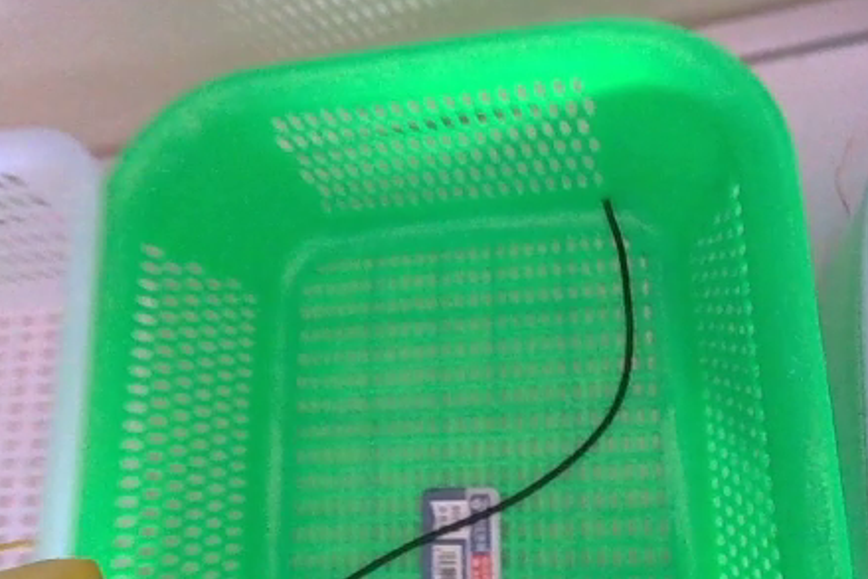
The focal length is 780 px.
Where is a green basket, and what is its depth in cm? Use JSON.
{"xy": [360, 301], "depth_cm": 37.7}
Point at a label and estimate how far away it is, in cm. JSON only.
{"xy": [461, 578], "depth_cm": 33.4}
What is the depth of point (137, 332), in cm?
30.5
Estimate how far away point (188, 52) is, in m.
0.39
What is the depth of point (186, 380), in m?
0.33
